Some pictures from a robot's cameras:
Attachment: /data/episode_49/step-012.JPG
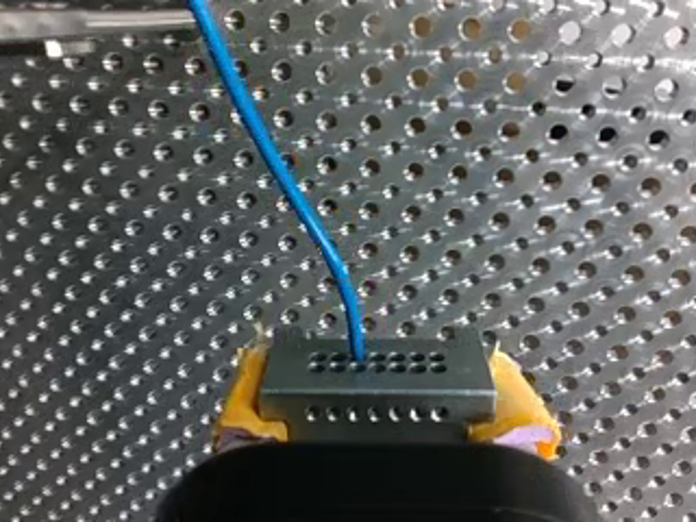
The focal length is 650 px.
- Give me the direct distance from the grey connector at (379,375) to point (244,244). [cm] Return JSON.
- {"answer_cm": 22.0}
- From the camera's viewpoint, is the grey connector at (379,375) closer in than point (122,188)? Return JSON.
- {"answer": true}
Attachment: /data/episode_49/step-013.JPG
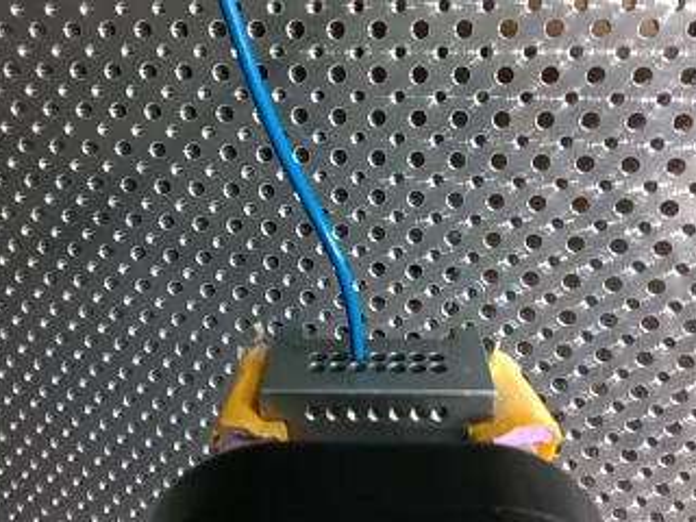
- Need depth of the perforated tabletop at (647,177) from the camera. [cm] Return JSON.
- {"answer_cm": 30.6}
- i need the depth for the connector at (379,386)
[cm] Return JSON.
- {"answer_cm": 11.3}
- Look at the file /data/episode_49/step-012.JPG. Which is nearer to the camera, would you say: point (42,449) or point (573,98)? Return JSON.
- {"answer": "point (573,98)"}
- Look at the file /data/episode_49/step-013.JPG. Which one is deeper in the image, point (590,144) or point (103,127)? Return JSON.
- {"answer": "point (103,127)"}
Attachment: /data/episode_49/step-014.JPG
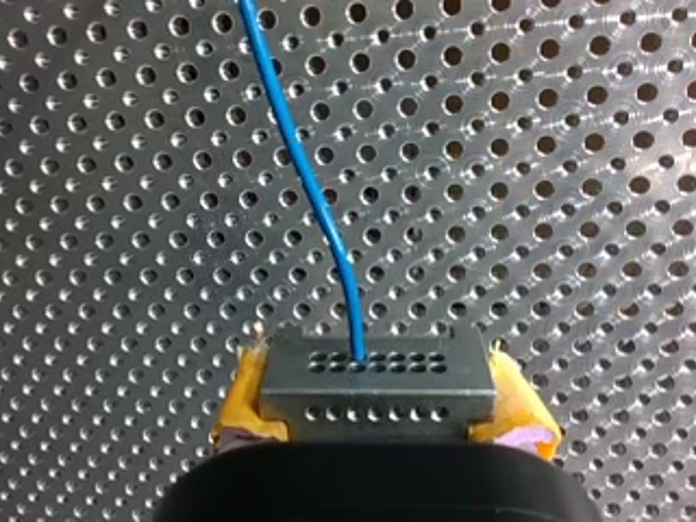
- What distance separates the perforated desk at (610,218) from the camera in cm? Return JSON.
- {"answer_cm": 29.5}
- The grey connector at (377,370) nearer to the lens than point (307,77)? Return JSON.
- {"answer": true}
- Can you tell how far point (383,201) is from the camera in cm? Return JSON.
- {"answer_cm": 31.1}
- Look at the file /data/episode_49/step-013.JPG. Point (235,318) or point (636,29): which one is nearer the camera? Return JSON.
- {"answer": "point (636,29)"}
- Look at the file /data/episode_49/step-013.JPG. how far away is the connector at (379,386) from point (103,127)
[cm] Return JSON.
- {"answer_cm": 30.1}
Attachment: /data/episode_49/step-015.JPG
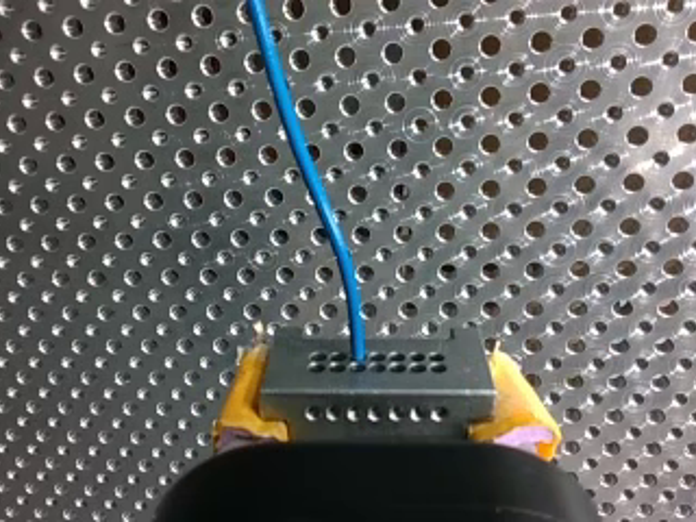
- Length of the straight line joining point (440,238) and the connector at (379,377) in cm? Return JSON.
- {"answer_cm": 19.5}
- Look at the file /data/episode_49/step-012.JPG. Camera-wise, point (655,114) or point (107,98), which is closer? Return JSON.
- {"answer": "point (655,114)"}
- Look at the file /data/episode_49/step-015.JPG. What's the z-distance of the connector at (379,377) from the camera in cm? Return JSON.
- {"answer_cm": 11.6}
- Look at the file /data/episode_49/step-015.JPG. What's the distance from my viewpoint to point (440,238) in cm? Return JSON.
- {"answer_cm": 30.5}
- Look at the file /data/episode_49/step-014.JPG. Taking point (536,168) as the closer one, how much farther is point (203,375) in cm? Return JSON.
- {"answer_cm": 7.5}
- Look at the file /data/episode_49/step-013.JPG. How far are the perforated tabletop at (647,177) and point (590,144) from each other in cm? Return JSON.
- {"answer_cm": 3.1}
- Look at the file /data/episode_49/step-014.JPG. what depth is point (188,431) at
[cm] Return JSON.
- {"answer_cm": 38.1}
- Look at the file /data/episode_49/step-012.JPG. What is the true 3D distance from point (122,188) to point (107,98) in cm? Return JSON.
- {"answer_cm": 4.3}
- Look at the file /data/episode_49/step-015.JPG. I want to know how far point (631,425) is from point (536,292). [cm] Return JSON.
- {"answer_cm": 8.9}
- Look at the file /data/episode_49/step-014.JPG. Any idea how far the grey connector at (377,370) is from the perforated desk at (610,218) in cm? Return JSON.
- {"answer_cm": 21.3}
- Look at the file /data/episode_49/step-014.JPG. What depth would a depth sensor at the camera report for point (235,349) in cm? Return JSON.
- {"answer_cm": 35.6}
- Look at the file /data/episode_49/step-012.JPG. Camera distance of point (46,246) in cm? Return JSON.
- {"answer_cm": 35.1}
